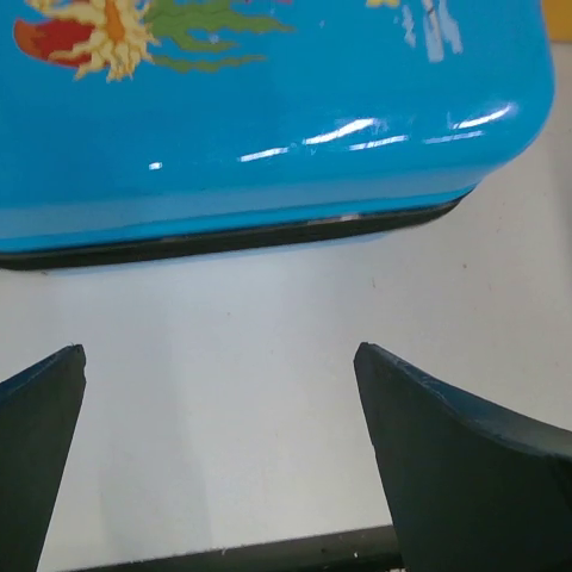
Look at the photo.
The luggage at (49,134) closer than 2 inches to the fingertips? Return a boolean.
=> false
